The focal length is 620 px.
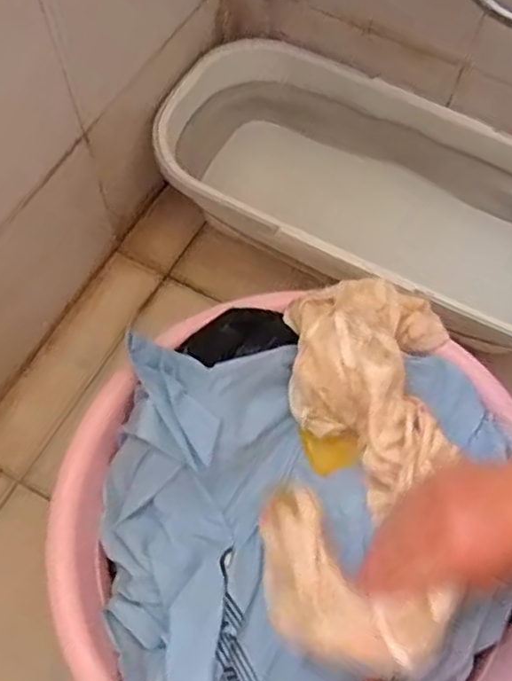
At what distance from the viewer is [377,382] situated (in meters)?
0.485

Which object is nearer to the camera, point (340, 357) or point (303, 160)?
point (340, 357)

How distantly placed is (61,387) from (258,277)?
0.283 meters

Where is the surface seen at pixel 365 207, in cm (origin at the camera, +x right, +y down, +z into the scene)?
(15.1, -18.4, 85.4)

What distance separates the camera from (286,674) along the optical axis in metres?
0.474

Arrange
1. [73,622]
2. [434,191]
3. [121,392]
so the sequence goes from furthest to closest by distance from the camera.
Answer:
[434,191]
[121,392]
[73,622]

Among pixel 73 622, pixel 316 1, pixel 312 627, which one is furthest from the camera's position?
pixel 316 1

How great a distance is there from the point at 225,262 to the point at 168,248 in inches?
2.99

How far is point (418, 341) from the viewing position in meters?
0.562

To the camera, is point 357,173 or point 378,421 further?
point 357,173

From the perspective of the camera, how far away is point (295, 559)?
438mm

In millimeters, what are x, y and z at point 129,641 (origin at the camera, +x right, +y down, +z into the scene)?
(-99, 238, 485)

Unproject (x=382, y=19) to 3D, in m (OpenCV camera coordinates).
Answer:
(0.137, -0.349, 0.675)

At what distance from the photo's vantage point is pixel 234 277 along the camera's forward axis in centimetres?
80.8

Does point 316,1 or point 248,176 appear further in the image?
point 248,176

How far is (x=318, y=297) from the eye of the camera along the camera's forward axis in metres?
0.546

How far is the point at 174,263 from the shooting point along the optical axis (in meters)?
0.792

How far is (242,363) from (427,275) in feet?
1.445

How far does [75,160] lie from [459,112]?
1.433 ft

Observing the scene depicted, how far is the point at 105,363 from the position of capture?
0.736 meters

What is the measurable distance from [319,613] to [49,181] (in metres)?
0.509

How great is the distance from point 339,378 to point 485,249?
41.4 centimetres

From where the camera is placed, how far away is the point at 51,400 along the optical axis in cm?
70.8
